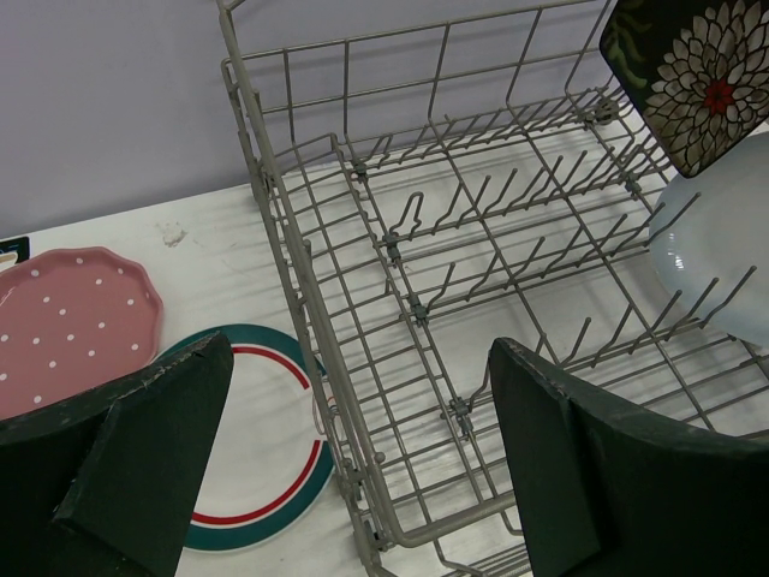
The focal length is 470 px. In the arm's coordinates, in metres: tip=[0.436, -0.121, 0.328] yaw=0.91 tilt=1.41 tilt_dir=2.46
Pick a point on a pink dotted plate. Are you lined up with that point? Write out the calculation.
Pink dotted plate: pixel (81, 309)
Where the gripper would land if it went straight down: (349, 436)
Offset right in the picture: about -0.273 m
Offset up in the picture: about 0.161 m
Picture right, in the arm's axes = (cos(yaw), sin(yaw)) = (cos(0.91), sin(0.91)) = (0.614, 0.790)
Picture up, in the arm's axes = (-sin(yaw), cos(yaw)) = (-0.790, 0.614)
Move = offset right * picture right + offset up * picture up = -0.273 * (0.614, 0.790) + 0.161 * (-0.790, 0.614) = (-0.295, -0.117) m
New position = tip + move = (0.436, -0.121) + (-0.295, -0.117) = (0.141, -0.238) m
Distance to move = sqrt((-0.295)^2 + (-0.117)^2) = 0.317 m
Lined up (within 0.02 m)? 0.317 >= 0.02, so no
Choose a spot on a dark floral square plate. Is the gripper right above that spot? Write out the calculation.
Dark floral square plate: pixel (687, 59)
Where the gripper would land if it went straight down: (349, 436)
Offset right in the picture: about 0.287 m
Offset up in the picture: about 0.323 m
Picture right, in the arm's axes = (cos(yaw), sin(yaw)) = (cos(0.91), sin(0.91)) = (0.614, 0.790)
Picture up, in the arm's axes = (-sin(yaw), cos(yaw)) = (-0.790, 0.614)
Move = offset right * picture right + offset up * picture up = 0.287 * (0.614, 0.790) + 0.323 * (-0.790, 0.614) = (-0.079, 0.425) m
New position = tip + move = (0.436, -0.121) + (-0.079, 0.425) = (0.357, 0.304) m
Distance to move = sqrt((-0.079)^2 + 0.425^2) = 0.432 m
Lined up (within 0.02 m)? 0.432 >= 0.02, so no
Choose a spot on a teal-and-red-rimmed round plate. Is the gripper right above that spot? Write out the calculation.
Teal-and-red-rimmed round plate: pixel (270, 463)
Where the gripper would land if it went straight down: (349, 436)
Offset right in the picture: about -0.068 m
Offset up in the picture: about 0.017 m (as if seen from straight overhead; perspective puts the point's pixel below the landing spot)
Picture right, in the arm's axes = (cos(yaw), sin(yaw)) = (cos(0.91), sin(0.91)) = (0.614, 0.790)
Picture up, in the arm's axes = (-sin(yaw), cos(yaw)) = (-0.790, 0.614)
Move = offset right * picture right + offset up * picture up = -0.068 * (0.614, 0.790) + 0.017 * (-0.790, 0.614) = (-0.055, -0.043) m
New position = tip + move = (0.436, -0.121) + (-0.055, -0.043) = (0.381, -0.164) m
Distance to move = sqrt((-0.055)^2 + (-0.043)^2) = 0.070 m
Lined up (within 0.02 m)? 0.070 >= 0.02, so no
